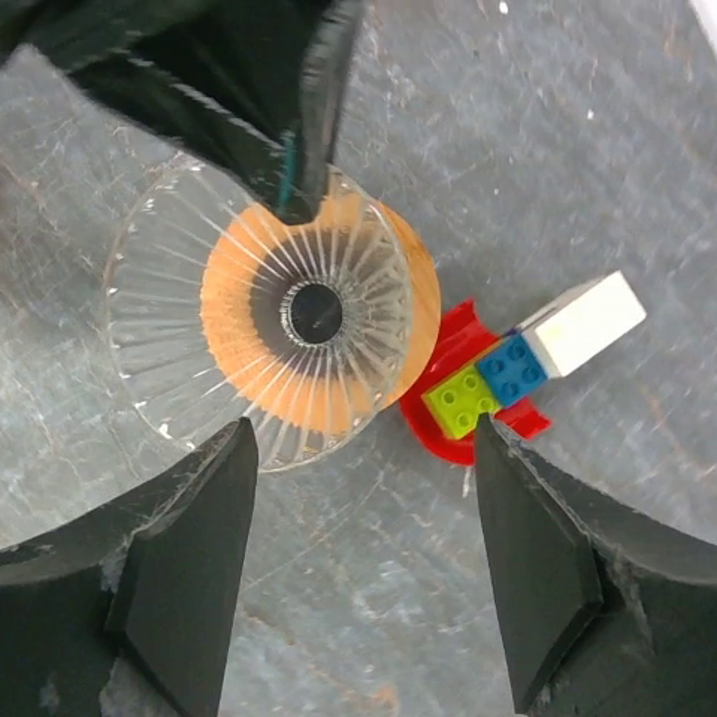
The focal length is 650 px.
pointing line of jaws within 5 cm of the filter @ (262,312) Nope.
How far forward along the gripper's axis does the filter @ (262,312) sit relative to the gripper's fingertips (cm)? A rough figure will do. The filter @ (262,312): 10 cm.
